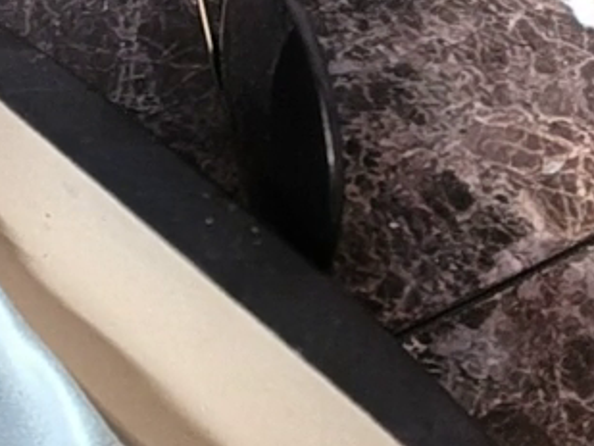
(1) Camera-to-spot at (229, 166) range (centimeters)? Digits only.
Solution: 12.7
(2) Distance, the spot at (366, 318) to the spot at (229, 166) (centimeters)? Digits only.
Solution: 6.0
(3) In terms of distance to the camera, which is greater: the spot at (525, 77) or the spot at (289, 256)?
Solution: spot at (525, 77)
(4) what's the real distance the spot at (197, 439) to the spot at (39, 33)
Answer in centimeters. Digits only.
Solution: 9.9
(5) Between the spot at (39, 33) and the spot at (248, 333), which is further from where the shot was taken?
Solution: spot at (39, 33)
